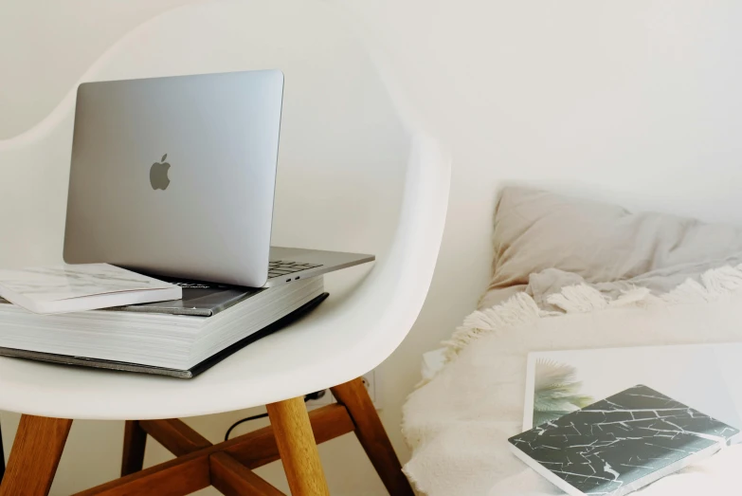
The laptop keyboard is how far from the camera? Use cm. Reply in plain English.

115 cm or so.

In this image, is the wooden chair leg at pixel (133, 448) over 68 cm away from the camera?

yes

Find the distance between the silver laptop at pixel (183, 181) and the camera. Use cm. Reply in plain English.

That's 113 cm.

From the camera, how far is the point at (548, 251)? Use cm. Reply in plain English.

About 157 cm from the camera.

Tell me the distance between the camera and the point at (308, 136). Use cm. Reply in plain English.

145 cm from the camera.

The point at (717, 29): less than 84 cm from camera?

no

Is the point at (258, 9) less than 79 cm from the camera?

no

